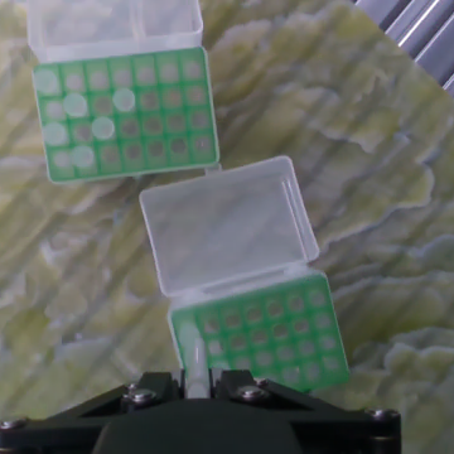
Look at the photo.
**Question:** What size is the grid at (x=125, y=106) along its longest edge? Report lengths in millimeters.
**Answer:** 122mm

**Question:** how wide the grid at (x=125, y=106) is? Report lengths in millimeters.
**Answer:** 82mm

**Question:** Say the depth of the grid at (x=125, y=106). Report lengths in millimeters.
**Answer:** 396mm

